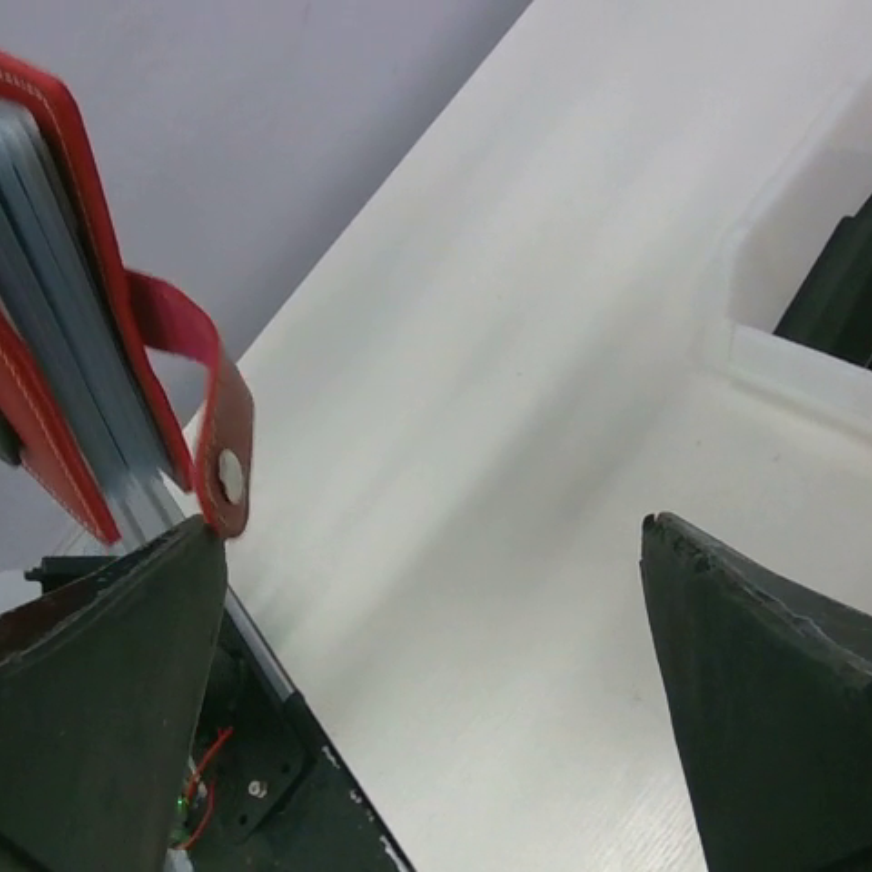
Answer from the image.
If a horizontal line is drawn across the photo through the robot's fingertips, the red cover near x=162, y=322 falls above it.
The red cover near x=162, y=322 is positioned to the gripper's left.
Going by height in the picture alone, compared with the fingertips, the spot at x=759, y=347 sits higher.
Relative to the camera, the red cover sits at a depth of 163 mm.
